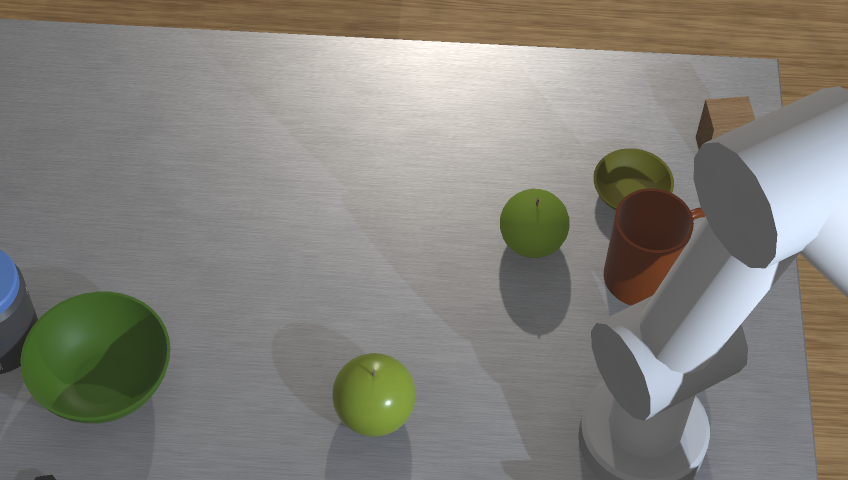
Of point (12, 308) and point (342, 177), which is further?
point (342, 177)

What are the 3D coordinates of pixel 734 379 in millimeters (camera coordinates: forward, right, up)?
(1534, 300, -135)

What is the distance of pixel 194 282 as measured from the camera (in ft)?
5.20

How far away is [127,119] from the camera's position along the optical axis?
1698 millimetres

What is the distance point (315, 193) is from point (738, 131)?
0.69 m

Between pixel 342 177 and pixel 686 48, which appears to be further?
pixel 686 48

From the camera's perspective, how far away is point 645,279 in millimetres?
1536

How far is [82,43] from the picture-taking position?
1.76 m

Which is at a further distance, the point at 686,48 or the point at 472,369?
the point at 686,48

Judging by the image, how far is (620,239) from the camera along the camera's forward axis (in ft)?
4.96

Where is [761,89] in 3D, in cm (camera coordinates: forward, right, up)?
(173.8, 36.9, 16.5)

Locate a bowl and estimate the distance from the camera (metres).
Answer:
(630, 174), 1.665 metres

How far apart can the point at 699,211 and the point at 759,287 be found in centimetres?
40.6

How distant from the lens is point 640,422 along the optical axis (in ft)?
4.58

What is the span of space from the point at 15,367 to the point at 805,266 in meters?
1.47

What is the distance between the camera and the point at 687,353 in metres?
1.26

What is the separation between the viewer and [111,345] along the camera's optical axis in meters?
1.54

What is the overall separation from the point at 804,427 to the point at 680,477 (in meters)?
0.15
